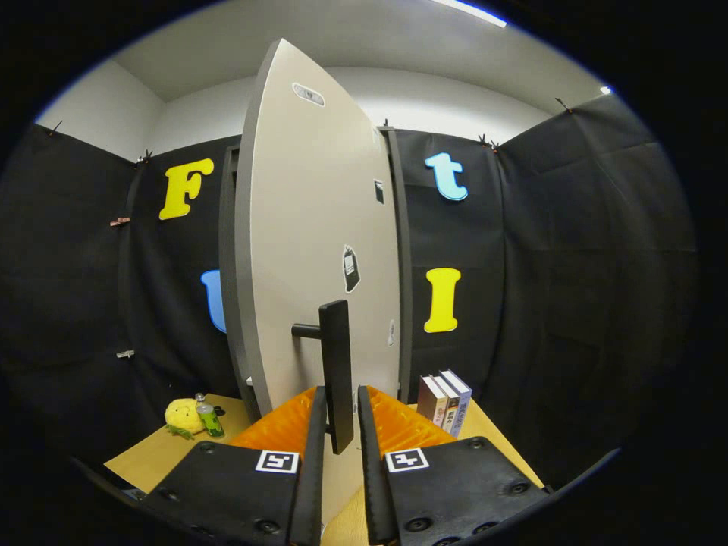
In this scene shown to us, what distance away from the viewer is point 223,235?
0.45 metres

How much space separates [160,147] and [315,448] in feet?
5.09

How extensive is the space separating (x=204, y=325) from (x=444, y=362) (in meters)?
1.04

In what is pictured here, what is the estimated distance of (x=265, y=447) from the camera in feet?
0.22

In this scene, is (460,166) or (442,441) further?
(460,166)

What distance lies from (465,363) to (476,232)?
692mm

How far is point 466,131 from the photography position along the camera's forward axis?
107.3 centimetres

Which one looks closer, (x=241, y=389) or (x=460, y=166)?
(x=241, y=389)

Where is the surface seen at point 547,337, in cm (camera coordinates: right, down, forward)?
(74.3, 27.9, 76.6)

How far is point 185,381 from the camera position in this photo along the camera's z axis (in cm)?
77.9

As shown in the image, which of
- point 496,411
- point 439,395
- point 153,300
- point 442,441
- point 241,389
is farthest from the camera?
point 496,411

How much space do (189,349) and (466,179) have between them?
1486mm

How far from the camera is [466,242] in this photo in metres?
1.02

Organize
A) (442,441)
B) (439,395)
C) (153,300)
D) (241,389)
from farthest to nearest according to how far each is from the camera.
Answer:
(153,300), (439,395), (241,389), (442,441)

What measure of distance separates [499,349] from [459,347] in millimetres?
223

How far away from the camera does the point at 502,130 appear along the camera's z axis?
1092 millimetres

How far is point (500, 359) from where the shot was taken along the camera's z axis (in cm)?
100.5

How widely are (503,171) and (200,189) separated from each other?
1415mm

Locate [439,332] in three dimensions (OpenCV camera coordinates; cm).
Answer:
(33.0, 29.0, 101.3)

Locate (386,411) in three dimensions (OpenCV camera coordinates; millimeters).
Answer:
(12, 76, 103)

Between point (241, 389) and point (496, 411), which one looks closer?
point (241, 389)

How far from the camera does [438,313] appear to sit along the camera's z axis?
101.0cm

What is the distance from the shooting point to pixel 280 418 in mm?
93
